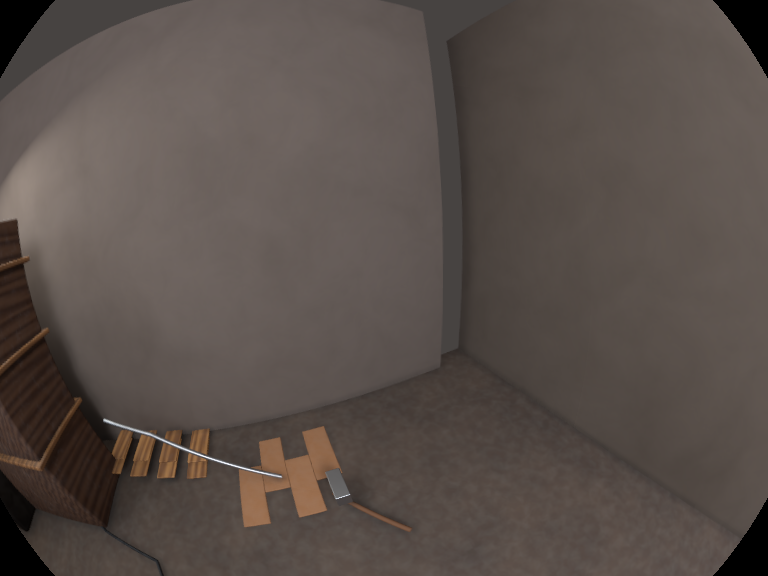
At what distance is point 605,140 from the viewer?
64.4 cm

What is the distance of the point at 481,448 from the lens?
1010mm

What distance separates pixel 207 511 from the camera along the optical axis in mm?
646

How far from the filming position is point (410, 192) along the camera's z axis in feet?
4.099

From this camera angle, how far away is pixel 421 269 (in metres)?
1.398

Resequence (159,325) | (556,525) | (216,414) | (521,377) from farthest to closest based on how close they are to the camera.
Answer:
(521,377) → (216,414) → (159,325) → (556,525)

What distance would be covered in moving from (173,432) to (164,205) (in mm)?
1210

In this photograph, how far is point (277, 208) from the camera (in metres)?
1.014

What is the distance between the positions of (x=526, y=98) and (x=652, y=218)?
0.785 m

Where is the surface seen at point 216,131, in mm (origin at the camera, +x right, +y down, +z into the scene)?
(-692, -647, 801)

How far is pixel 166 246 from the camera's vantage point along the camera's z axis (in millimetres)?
838

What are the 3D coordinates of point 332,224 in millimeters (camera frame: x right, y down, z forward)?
(-229, -282, 1135)

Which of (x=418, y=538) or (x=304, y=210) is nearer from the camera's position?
(x=418, y=538)

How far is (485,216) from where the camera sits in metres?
1.386

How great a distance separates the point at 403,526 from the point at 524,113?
5.928 ft

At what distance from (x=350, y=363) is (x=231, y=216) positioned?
939 mm

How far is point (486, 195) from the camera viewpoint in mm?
1338

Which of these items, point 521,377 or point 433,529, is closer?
point 433,529

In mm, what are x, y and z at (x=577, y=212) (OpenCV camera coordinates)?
(811, -316, 867)

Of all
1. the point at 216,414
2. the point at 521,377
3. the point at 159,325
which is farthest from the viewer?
the point at 521,377

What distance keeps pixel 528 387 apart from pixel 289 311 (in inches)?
52.97

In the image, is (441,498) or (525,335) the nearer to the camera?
(441,498)

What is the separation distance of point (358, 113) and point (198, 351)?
1338 mm
